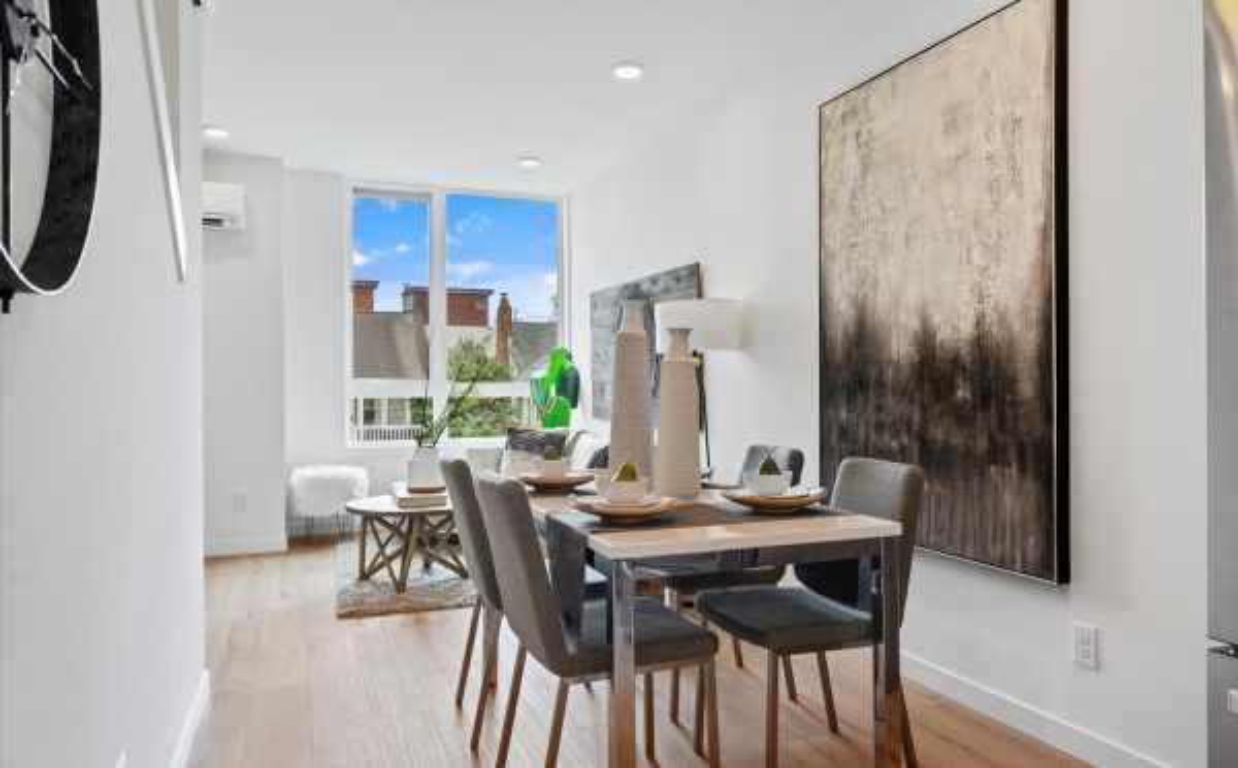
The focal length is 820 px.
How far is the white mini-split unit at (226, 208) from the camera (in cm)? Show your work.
Edge pixels: (223, 182), (223, 228)
True span ≈ 29.5 cm
Span in pixels = 228 - 182 = 46 px
Depth = focal length · true span / span in pixels = 820 · 29.5 / 46 = 525.9 cm
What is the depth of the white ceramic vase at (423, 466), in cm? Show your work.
Edge pixels: (425, 447), (425, 492)
True span ≈ 25.1 cm
Span in pixels = 492 - 447 = 45 px
Depth = focal length · true span / span in pixels = 820 · 25.1 / 45 = 457.4 cm
